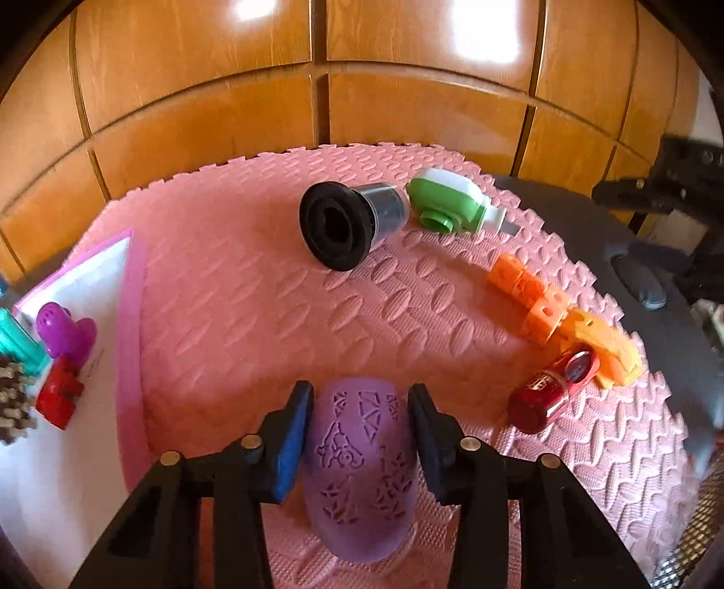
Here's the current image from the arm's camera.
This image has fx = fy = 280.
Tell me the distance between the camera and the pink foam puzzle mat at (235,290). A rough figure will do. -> 0.17 m
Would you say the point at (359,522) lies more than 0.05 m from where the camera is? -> Yes
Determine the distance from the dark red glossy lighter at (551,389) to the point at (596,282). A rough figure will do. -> 0.19 m
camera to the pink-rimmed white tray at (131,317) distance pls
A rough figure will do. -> 0.13 m
